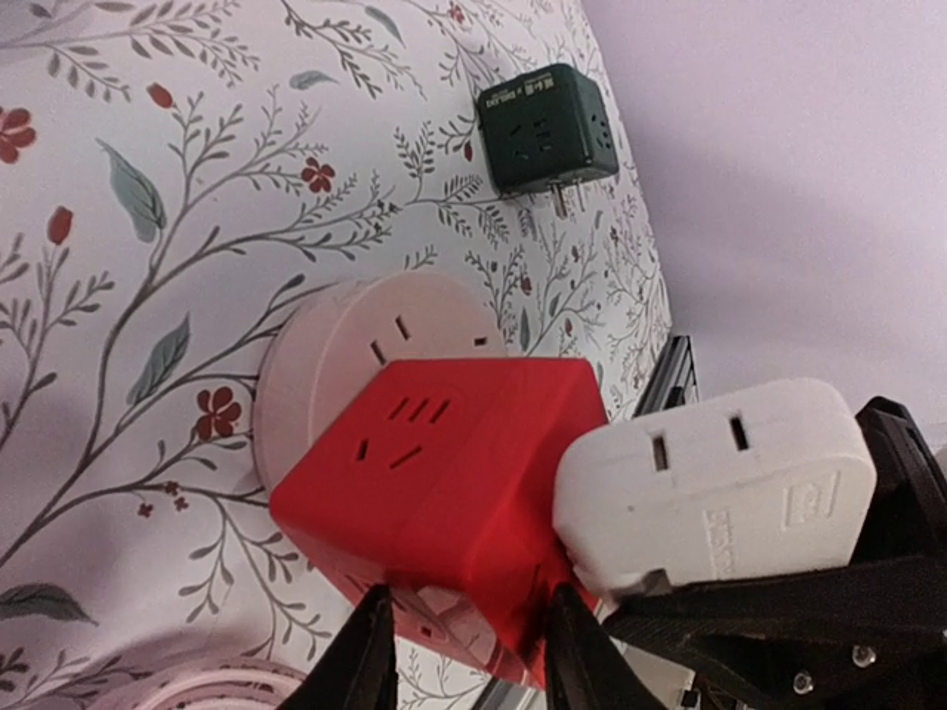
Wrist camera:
To focus on the dark green cube near (543, 119) instead of the red cube socket, should a photographer set the lens farther or nearer?
A. farther
B. nearer
A

Would it be accurate to say the red cube socket is farther from the camera than the dark green cube near (543, 119)?
A. no
B. yes
A

